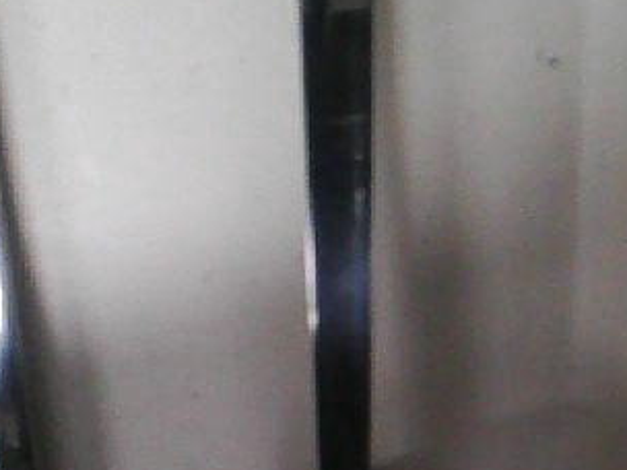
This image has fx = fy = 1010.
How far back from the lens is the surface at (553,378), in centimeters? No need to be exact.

It's roughly 12 centimeters from the lens.

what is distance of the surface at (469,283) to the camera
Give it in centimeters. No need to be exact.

Around 12 centimeters.

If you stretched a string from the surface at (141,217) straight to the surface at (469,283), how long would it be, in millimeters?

About 38 millimeters, straight-line.

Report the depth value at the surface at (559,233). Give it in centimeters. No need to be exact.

Its depth is about 11 centimeters.

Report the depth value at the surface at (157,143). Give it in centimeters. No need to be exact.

Looks like 12 centimeters.

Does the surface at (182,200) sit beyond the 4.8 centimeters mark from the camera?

Yes

